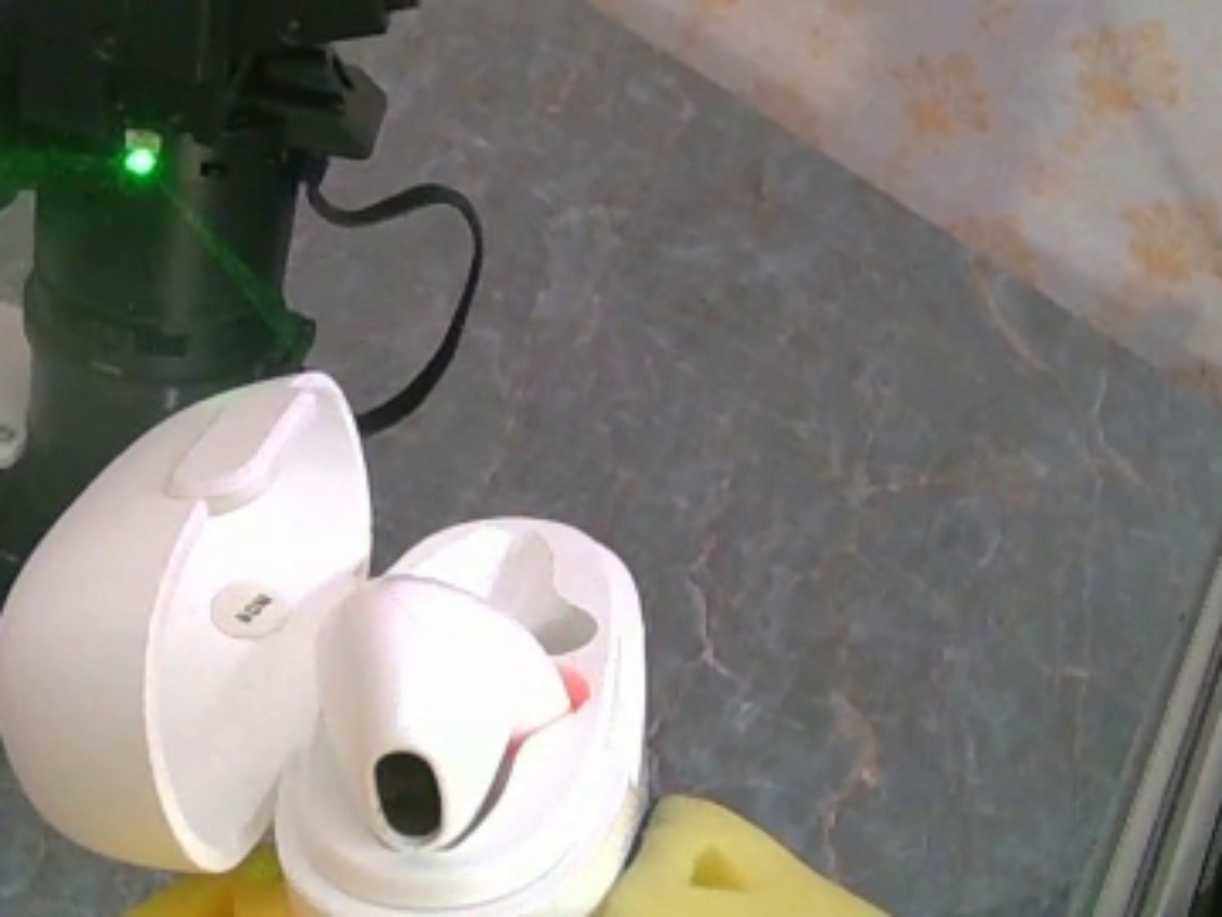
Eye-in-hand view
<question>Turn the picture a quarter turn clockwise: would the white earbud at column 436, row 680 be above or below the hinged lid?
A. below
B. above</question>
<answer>A. below</answer>
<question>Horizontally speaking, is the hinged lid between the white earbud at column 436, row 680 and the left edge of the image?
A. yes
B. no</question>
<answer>A. yes</answer>
